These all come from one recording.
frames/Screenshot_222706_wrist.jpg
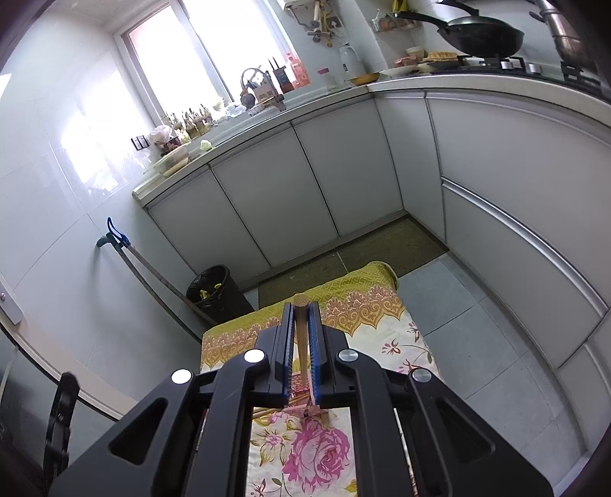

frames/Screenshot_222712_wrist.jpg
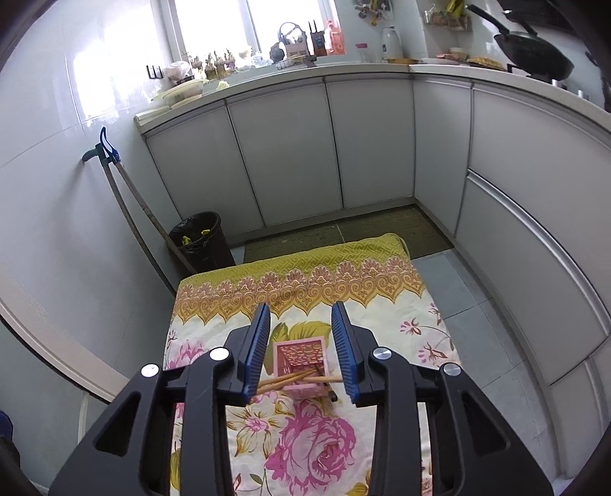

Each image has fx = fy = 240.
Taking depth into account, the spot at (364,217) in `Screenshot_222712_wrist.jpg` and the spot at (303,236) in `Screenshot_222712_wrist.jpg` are 0.345 m apart.
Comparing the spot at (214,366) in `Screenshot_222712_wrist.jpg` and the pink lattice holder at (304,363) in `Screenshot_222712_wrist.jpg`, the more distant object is the pink lattice holder at (304,363) in `Screenshot_222712_wrist.jpg`.
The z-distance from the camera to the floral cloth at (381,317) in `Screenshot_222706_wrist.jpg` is 0.537 m.
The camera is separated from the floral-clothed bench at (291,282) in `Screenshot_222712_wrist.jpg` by 0.545 m.
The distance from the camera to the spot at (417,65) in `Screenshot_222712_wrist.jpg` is 0.638 m.
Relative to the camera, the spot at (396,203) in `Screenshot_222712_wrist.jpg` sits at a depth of 1.180 m.
